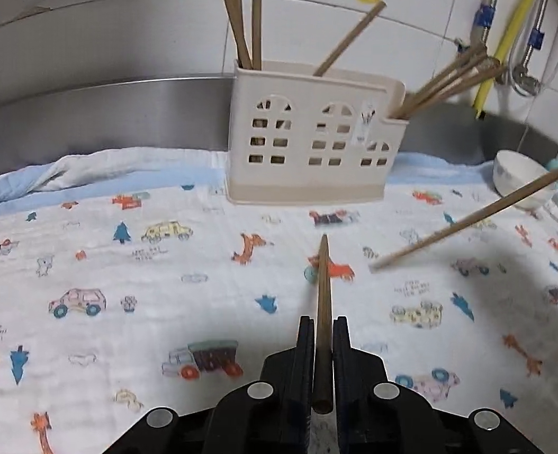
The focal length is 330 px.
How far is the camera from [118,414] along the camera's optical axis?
0.16 metres

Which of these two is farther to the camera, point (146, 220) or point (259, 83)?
point (146, 220)

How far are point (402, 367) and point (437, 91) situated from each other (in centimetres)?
26.8

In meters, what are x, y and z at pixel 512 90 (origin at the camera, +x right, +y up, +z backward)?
(0.464, 0.292, -0.500)

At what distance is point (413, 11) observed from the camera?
1.225 ft

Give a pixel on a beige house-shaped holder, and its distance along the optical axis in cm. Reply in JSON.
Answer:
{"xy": [315, 139], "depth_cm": 31.4}

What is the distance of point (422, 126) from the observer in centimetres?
48.1

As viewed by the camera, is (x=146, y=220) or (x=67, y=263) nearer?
(x=67, y=263)

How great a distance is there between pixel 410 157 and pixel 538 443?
452 millimetres

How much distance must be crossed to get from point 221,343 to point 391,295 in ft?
0.48

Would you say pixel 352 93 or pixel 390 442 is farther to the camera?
pixel 352 93

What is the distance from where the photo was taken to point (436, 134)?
49.8cm

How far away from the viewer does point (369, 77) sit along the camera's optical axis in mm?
342

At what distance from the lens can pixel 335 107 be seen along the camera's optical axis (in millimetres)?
294

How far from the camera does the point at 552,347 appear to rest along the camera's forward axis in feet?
0.71

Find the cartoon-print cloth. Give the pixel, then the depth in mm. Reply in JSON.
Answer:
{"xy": [109, 325], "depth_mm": 210}

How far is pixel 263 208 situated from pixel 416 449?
11.87 inches

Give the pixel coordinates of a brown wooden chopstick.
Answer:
(322, 283)

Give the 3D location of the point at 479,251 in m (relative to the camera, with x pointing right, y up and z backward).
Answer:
(0.231, -0.027, -0.325)

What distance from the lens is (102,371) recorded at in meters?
0.18
